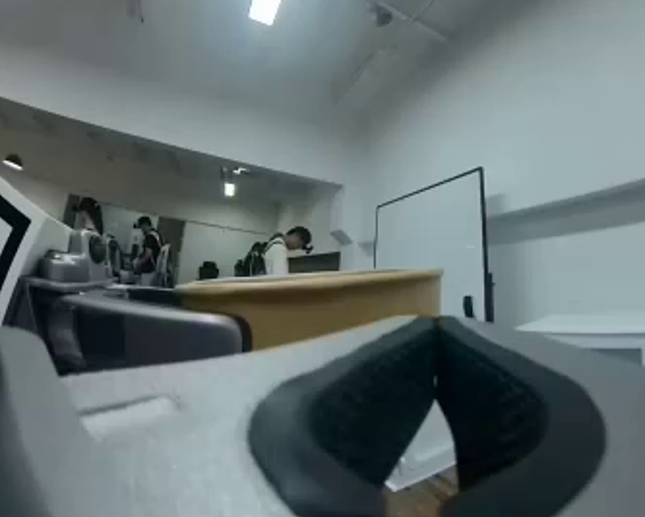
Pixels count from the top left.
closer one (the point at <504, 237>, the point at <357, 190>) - The point at <504, 237>.
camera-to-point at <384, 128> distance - 2.82m.
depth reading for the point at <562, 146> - 0.99m.
